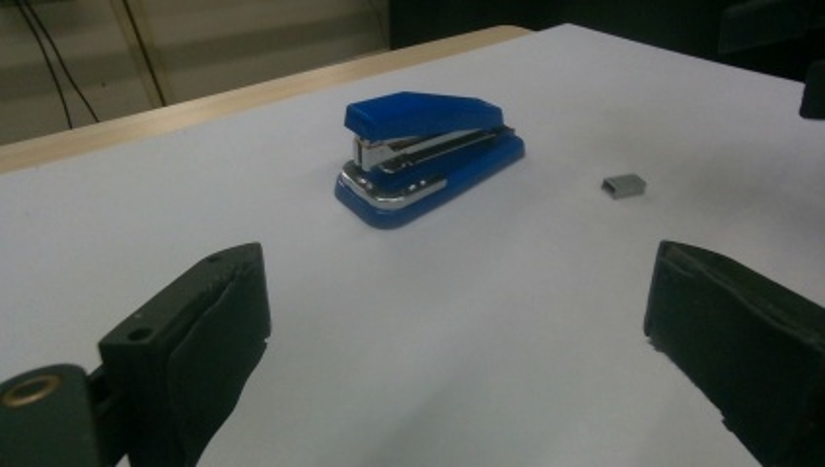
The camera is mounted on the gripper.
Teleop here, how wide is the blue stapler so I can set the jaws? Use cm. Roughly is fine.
7
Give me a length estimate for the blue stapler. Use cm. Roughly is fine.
11
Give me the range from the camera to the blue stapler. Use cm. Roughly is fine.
26
